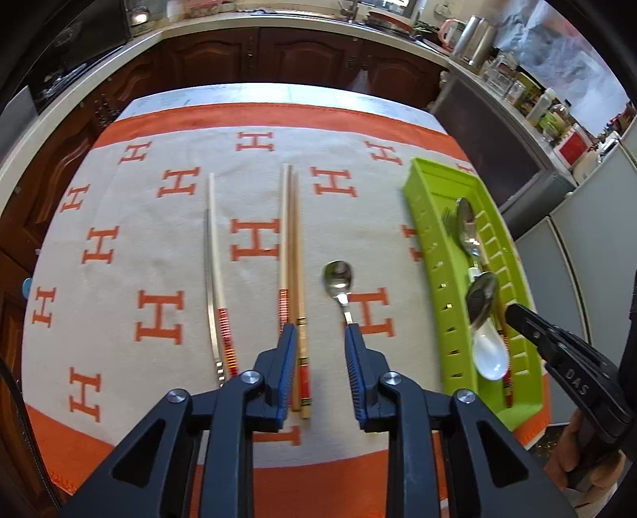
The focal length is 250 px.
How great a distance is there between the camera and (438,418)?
6.2 centimetres

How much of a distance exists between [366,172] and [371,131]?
4.27 inches

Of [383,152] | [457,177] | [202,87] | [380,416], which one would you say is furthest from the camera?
[202,87]

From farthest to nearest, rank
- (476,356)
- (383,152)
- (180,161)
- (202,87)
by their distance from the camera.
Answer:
(202,87), (383,152), (180,161), (476,356)

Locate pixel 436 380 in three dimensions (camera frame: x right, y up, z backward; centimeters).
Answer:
(10.8, -9.9, -18.7)

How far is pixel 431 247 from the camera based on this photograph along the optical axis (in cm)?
22.2

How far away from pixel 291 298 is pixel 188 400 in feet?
0.439

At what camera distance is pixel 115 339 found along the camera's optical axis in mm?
150

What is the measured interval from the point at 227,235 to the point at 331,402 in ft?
0.546

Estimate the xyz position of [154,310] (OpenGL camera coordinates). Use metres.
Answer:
(-0.135, -0.034, -0.169)

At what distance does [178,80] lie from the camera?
0.593 metres

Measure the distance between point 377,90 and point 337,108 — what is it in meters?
0.660

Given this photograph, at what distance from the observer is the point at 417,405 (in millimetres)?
62

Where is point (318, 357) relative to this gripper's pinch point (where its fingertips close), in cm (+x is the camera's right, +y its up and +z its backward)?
(0.2, -3.2, -5.0)

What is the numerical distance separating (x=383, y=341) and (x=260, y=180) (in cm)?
20.1

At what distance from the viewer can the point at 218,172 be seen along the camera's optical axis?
24.1 centimetres

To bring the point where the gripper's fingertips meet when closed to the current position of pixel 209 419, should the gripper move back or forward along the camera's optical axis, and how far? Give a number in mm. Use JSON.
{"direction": "back", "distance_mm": 67}

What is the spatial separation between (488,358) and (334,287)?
171 mm

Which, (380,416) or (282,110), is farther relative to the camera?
(282,110)

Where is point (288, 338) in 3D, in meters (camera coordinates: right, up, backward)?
(-0.012, -0.030, -0.105)

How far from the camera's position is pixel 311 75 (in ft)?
2.290

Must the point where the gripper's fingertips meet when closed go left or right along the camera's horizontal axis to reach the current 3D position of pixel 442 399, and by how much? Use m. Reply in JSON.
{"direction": "right", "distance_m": 0.044}

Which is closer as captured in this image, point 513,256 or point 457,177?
point 513,256

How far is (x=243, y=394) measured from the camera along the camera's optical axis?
2.67 inches

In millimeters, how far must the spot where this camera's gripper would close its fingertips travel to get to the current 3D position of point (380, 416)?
70

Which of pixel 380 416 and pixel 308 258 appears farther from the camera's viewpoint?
pixel 308 258

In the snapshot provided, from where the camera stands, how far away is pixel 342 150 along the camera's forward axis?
29.2 cm
